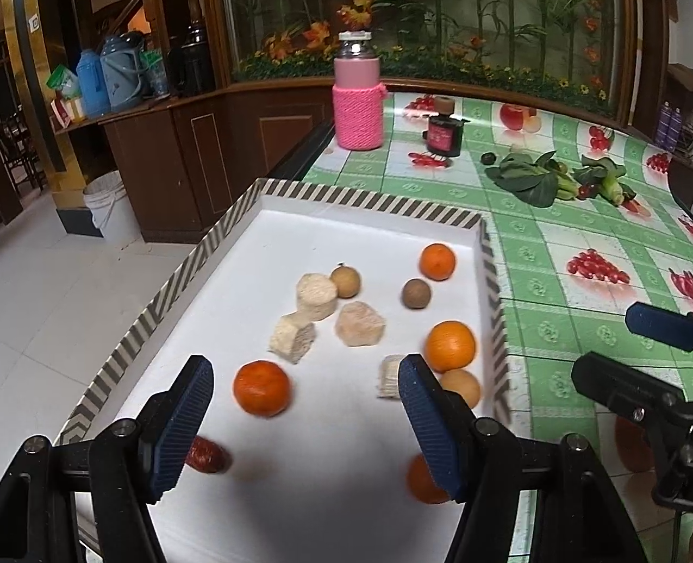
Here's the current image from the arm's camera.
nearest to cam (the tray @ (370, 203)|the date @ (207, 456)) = the date
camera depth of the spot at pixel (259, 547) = 12.5 centimeters
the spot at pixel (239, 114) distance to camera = 125.4 centimeters
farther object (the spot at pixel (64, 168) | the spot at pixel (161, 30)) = the spot at pixel (64, 168)
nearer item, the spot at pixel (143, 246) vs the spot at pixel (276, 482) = the spot at pixel (276, 482)
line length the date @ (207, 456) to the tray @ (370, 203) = 24.9 centimeters
